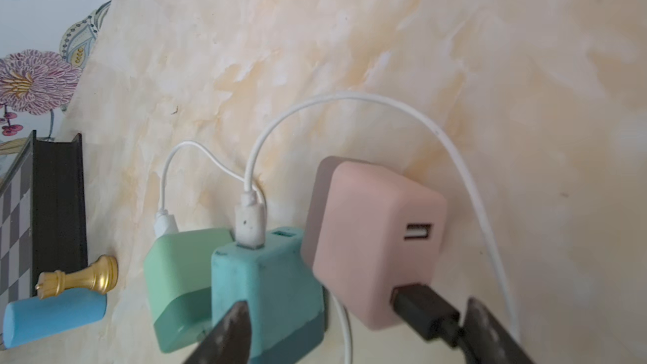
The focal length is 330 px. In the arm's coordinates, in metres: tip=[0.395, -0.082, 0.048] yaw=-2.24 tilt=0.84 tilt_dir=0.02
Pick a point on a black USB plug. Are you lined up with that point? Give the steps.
Black USB plug: at (425, 307)
Spot straight below the gripper: (363, 322)
Gap right in the picture ≈ 0.019 m
Gap up in the picture ≈ 0.007 m
Picture right, in the arm's axes = (cos(yaw), sin(yaw)) = (cos(-2.24), sin(-2.24)) = (-0.620, -0.784)
Picture up, in the arm's axes = (-sin(yaw), cos(yaw)) = (0.784, -0.620)
Move = gap right * picture right + gap up * picture up = 0.019 * (-0.620, -0.784) + 0.007 * (0.784, -0.620) = (-0.006, -0.019) m
New position = tip + move = (0.395, -0.082) + (-0.006, -0.019) = (0.389, -0.101) m
Distance to move = sqrt((-0.006)^2 + (-0.019)^2) = 0.01992 m
Lined up (within 0.02 m)? 0.01992 < 0.02, so yes
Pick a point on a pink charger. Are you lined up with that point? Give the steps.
Pink charger: at (376, 242)
Spot straight below the gripper: (363, 322)
Gap right in the picture ≈ 0.005 m
Gap up in the picture ≈ 0.022 m
Picture right, in the arm's axes = (cos(yaw), sin(yaw)) = (cos(-2.24), sin(-2.24)) = (-0.620, -0.784)
Picture up, in the arm's axes = (-sin(yaw), cos(yaw)) = (0.784, -0.620)
Move = gap right * picture right + gap up * picture up = 0.005 * (-0.620, -0.784) + 0.022 * (0.784, -0.620) = (0.014, -0.018) m
New position = tip + move = (0.395, -0.082) + (0.014, -0.018) = (0.409, -0.100) m
Distance to move = sqrt(0.014^2 + (-0.018)^2) = 0.023 m
Lined up (within 0.02 m)? 0.023 >= 0.02, so no
